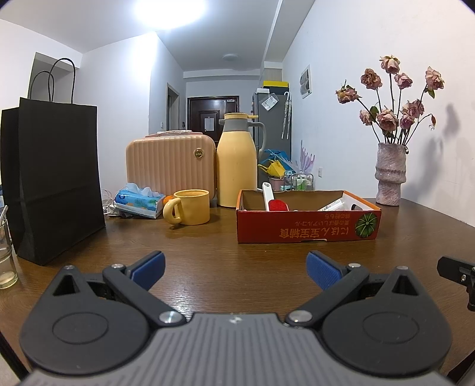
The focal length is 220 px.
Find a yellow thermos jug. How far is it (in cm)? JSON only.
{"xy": [237, 166], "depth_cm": 70.8}
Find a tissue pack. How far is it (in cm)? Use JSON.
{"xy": [139, 202], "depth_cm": 59.3}
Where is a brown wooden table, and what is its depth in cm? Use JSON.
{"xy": [226, 264], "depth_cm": 37.1}
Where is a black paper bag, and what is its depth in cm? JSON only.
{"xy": [50, 178], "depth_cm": 33.0}
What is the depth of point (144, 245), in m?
0.435
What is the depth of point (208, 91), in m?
4.635
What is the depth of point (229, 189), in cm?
72.4
